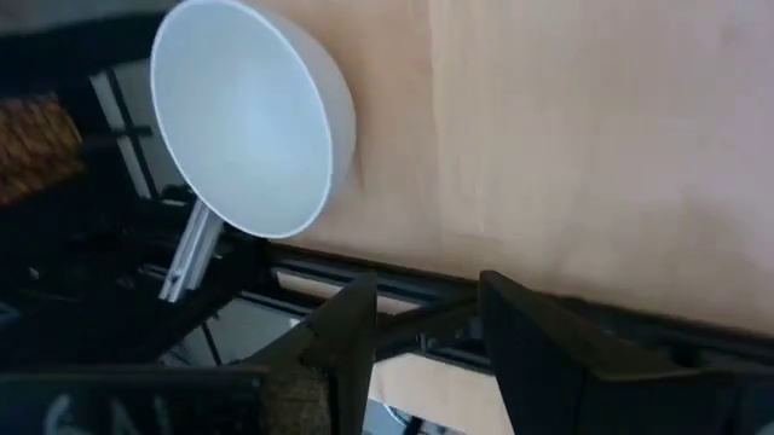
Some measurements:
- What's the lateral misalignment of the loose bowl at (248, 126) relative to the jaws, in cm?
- Left by 12.5 cm
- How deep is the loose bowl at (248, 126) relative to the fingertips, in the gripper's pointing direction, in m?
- Roughly 0.226 m
